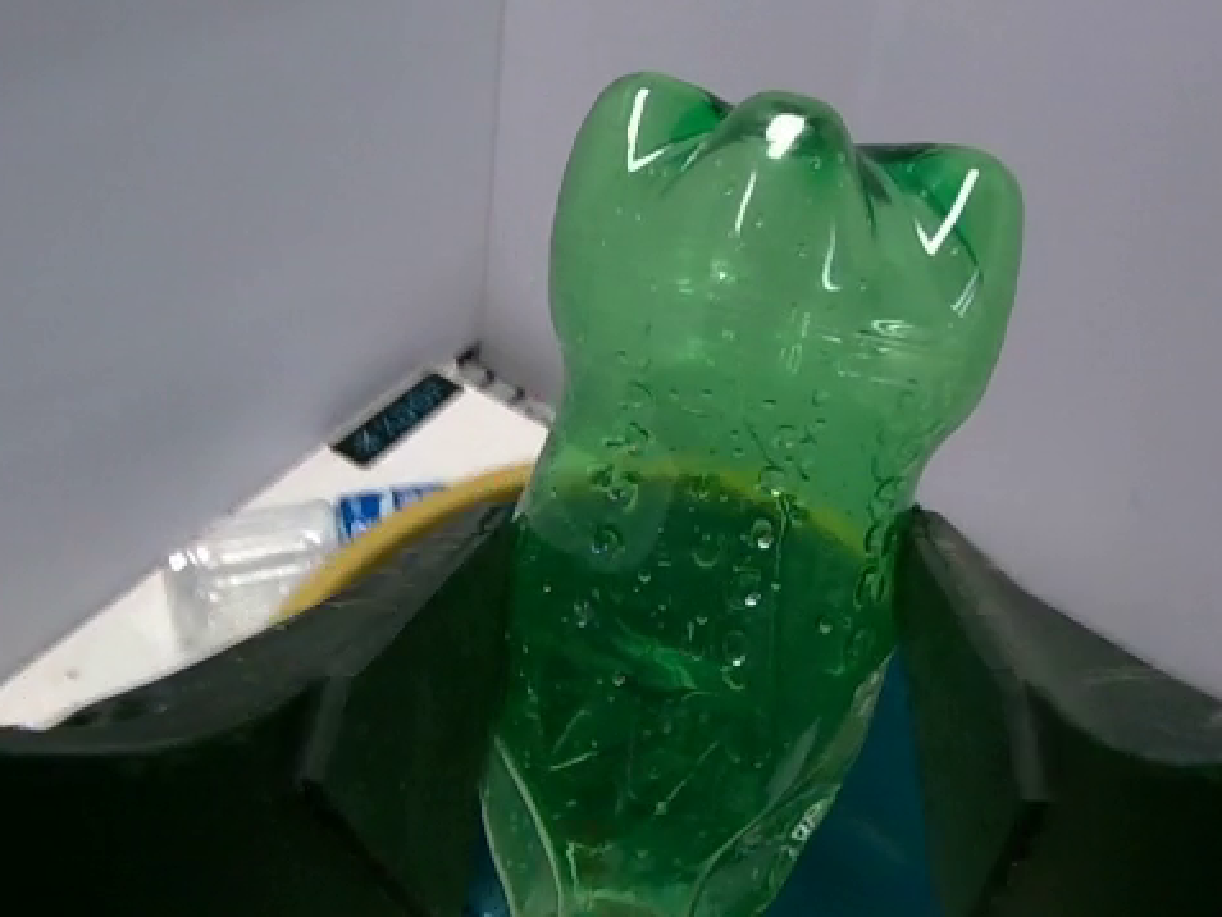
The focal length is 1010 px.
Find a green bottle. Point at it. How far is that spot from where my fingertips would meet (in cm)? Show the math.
Where the fingertips would meet: pixel (705, 532), depth ≈ 14.9 cm
Green bottle: pixel (757, 564), depth ≈ 13.0 cm
Ahead = object depth - fingertip depth = 13.0 - 14.9 = -1.9 cm
Right of the fingertips ≈ 0.7 cm
Down from the fingertips ≈ 0.2 cm
Distance = √(ahead² + right² + down²) = √((-1.9)² + 0.7² + 0.2²) = 2.0 cm
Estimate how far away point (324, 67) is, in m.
0.54
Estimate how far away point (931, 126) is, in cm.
56.6
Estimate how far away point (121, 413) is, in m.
0.52
